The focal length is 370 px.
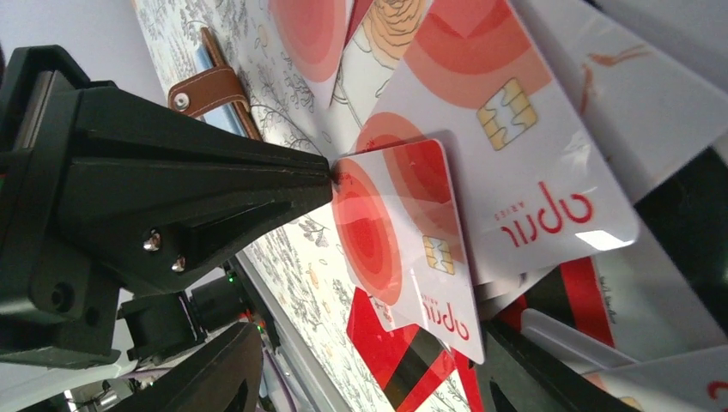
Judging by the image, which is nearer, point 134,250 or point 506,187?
point 506,187

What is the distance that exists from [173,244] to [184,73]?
0.945ft

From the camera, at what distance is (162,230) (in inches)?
4.90

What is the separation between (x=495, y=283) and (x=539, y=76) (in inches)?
1.84

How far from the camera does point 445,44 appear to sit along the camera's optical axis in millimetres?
74

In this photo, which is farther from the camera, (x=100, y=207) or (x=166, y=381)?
(x=100, y=207)

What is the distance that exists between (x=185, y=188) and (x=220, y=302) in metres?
0.389

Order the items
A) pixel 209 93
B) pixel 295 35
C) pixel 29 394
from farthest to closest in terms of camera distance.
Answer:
pixel 29 394, pixel 209 93, pixel 295 35

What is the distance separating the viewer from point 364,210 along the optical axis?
0.128m

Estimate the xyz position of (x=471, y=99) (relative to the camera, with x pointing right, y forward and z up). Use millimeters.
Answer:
(21, 74, 22)

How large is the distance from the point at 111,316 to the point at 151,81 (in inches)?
23.15

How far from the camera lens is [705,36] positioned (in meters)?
0.043

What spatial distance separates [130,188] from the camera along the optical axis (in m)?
0.104

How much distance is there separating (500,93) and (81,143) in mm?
118

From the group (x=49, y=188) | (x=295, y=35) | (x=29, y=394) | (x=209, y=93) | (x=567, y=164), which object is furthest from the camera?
(x=29, y=394)

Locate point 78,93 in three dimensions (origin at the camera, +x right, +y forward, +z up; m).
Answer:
(-0.089, 0.114, 0.036)

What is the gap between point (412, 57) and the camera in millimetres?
84

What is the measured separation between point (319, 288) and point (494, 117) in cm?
17.3

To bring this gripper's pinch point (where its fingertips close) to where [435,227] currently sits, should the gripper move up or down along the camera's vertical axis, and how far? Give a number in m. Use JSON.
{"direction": "up", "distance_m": 0.029}

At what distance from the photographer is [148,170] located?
10.8cm

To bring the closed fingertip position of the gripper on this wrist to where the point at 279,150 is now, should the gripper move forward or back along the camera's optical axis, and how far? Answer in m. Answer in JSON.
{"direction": "forward", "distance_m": 0.034}

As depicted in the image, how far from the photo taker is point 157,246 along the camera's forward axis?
123mm

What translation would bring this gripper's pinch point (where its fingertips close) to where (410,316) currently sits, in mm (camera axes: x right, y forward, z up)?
(13, 28, -2)

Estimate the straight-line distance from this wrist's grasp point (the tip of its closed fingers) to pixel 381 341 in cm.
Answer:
7.4

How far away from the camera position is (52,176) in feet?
0.327

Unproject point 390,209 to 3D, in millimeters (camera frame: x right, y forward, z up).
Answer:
(7, 112, 0)

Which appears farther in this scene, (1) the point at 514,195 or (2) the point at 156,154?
(2) the point at 156,154
